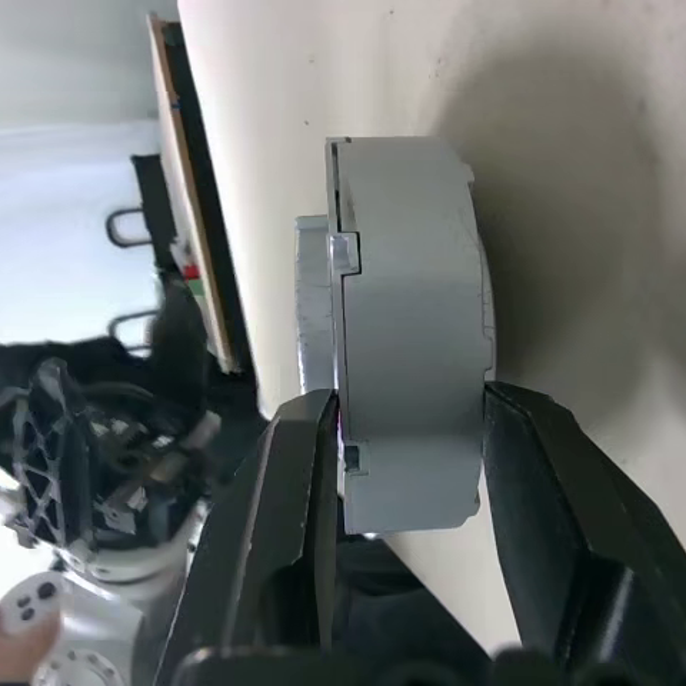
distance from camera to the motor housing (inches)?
around 4 inches
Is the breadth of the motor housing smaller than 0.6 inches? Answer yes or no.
no
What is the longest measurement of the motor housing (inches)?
around 3 inches
